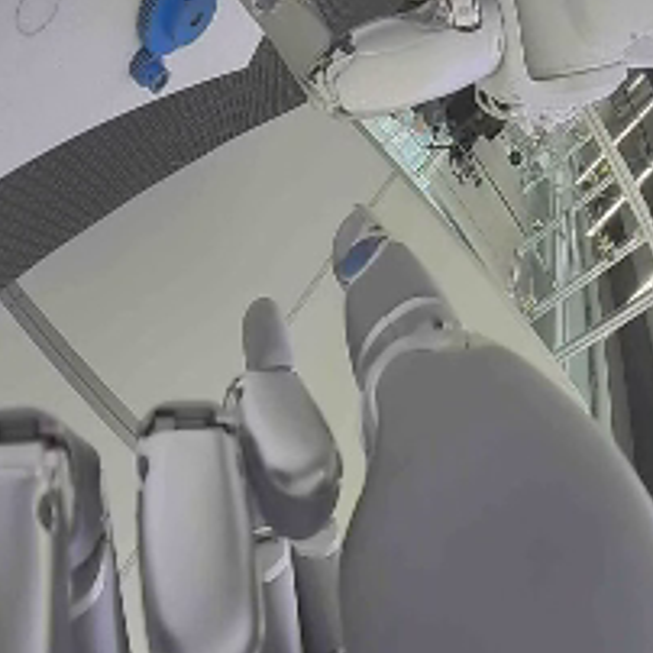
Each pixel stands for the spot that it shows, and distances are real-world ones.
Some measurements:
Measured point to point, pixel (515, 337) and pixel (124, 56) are 117.8 centimetres apart.
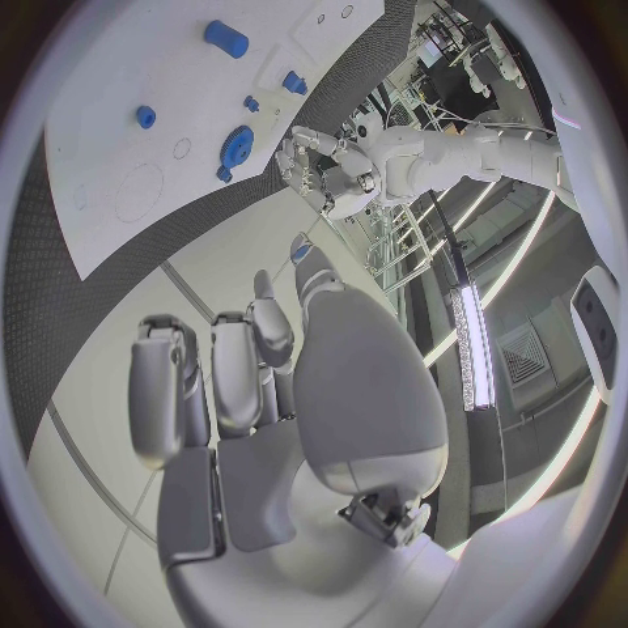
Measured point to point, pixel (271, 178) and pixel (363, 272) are 93.7 centimetres apart.
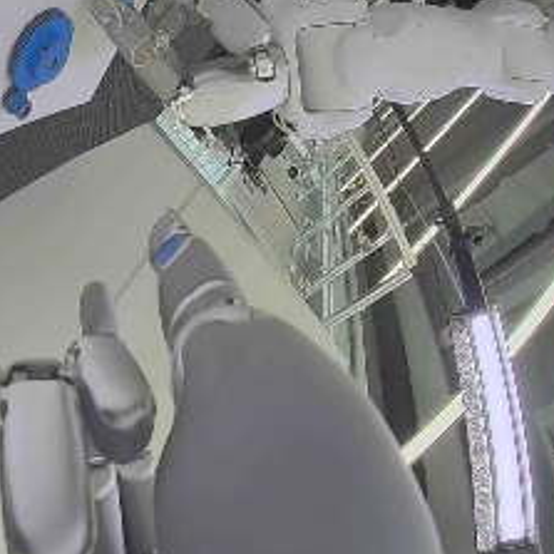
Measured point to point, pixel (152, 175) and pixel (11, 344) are 67.7 centimetres apart.
